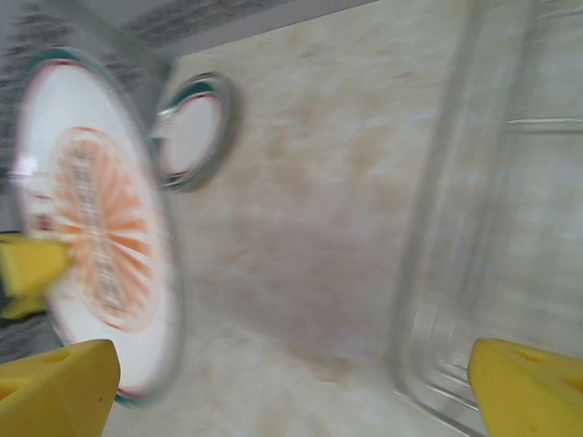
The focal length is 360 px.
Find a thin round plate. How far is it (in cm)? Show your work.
Location: (84, 177)
Edges: (50, 52), (142, 398)
Apparent size = sqrt((142 - 50)^2 + (398 - 52)^2) = 358 px
Actual size ≈ 17.7 cm
Distance from the camera = focal length * actual size / apparent size = 360 * 17.7 / 358 = 17.8 cm
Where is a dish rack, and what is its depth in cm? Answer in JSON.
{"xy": [493, 266], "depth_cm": 28.1}
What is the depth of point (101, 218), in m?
0.183
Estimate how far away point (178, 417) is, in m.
0.441
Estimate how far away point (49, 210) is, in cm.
22.2
